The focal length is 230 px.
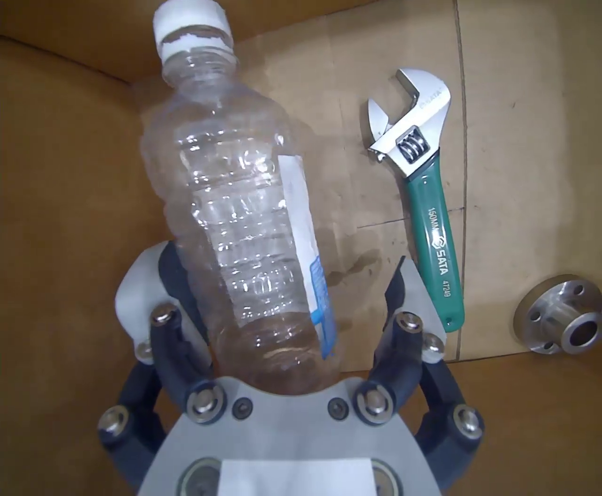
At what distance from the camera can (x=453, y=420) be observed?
0.06m

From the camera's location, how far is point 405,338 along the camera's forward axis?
76 millimetres

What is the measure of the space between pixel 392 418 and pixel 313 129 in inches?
4.93

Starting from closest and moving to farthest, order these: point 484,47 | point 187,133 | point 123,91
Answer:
point 187,133
point 484,47
point 123,91

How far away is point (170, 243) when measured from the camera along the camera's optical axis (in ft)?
0.33

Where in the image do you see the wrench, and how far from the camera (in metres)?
(418, 197), 0.120 metres

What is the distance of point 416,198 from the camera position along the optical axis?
0.12 m

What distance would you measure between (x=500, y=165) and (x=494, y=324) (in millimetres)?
102

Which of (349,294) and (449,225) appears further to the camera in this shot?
(349,294)

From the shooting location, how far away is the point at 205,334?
89 mm

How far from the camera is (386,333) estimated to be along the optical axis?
0.08 m

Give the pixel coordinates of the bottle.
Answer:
(236,210)

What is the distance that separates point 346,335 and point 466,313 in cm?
7.9

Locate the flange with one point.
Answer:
[559,320]

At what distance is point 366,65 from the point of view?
0.11 meters

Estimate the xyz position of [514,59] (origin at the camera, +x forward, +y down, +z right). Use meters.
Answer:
(0.096, -0.093, 0.109)

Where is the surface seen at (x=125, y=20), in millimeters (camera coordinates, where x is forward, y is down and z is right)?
(75, -86, -63)

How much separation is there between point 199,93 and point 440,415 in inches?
5.30

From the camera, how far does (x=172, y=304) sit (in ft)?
0.26

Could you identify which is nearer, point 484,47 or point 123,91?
point 484,47
